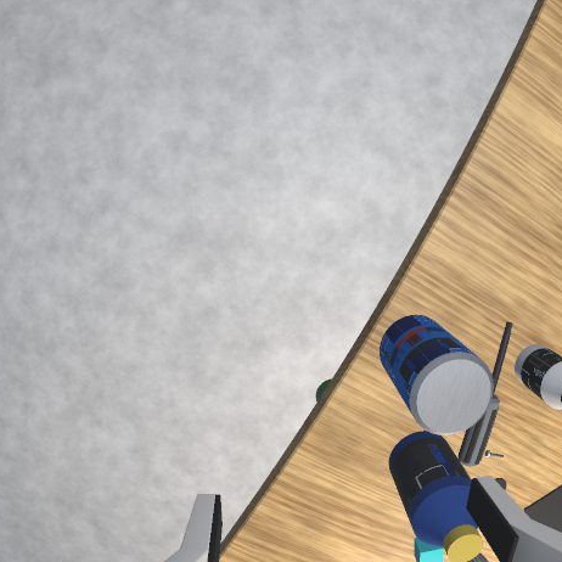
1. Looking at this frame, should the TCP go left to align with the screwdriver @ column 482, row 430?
no
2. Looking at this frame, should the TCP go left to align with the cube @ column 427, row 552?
no
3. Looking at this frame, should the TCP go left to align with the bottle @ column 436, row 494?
no
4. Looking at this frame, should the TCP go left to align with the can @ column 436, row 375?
no
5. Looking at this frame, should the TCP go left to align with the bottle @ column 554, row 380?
no
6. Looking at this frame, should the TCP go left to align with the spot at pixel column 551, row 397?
no
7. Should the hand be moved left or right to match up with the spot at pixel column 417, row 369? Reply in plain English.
right
